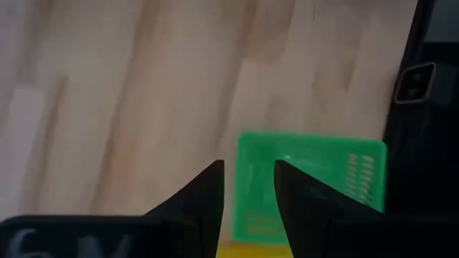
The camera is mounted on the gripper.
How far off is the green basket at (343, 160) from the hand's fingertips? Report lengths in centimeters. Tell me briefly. Close to 19.8 cm.
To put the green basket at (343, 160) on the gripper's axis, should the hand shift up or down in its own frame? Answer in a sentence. It's down in the gripper's frame.
